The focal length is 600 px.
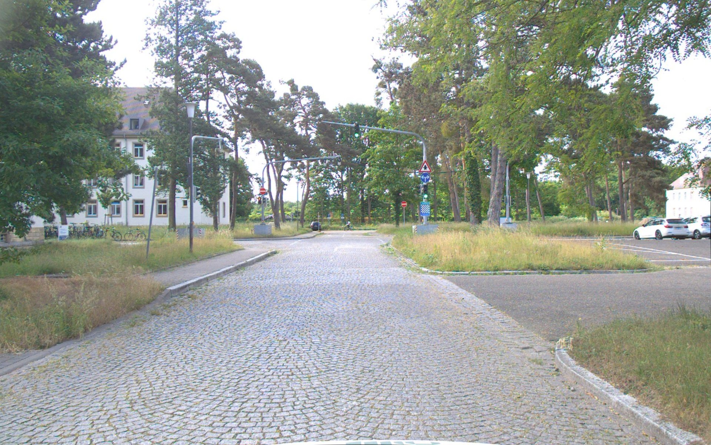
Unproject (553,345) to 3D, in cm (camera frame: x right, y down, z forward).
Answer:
(241, 151, 750)

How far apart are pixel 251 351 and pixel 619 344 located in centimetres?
418

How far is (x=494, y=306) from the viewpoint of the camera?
35.7 feet

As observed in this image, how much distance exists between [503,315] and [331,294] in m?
3.66

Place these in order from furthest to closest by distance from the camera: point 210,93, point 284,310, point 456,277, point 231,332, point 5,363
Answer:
1. point 210,93
2. point 456,277
3. point 284,310
4. point 231,332
5. point 5,363

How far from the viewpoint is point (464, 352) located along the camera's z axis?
705 centimetres

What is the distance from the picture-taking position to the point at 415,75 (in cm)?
856

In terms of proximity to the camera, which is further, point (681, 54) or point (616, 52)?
point (681, 54)

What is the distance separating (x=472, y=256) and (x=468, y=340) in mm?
12565

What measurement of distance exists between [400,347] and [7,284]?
936cm

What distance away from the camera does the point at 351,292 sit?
40.7 ft

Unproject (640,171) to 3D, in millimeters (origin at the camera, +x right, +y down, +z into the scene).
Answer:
(26526, -4310, 56773)

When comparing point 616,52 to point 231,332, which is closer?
point 616,52

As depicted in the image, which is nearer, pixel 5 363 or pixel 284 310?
pixel 5 363

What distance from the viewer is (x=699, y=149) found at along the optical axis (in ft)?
27.0

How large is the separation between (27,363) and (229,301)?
4.77 m

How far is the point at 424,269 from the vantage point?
62.2ft

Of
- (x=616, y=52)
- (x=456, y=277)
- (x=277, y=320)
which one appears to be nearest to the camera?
(x=616, y=52)

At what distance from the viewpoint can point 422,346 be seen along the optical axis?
7.31 metres

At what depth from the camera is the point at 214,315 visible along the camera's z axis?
9.76m

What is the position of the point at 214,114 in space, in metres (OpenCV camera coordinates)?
(-12.62, -8.55, 51.51)

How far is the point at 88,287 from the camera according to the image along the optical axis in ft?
33.9

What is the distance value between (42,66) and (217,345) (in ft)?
18.8
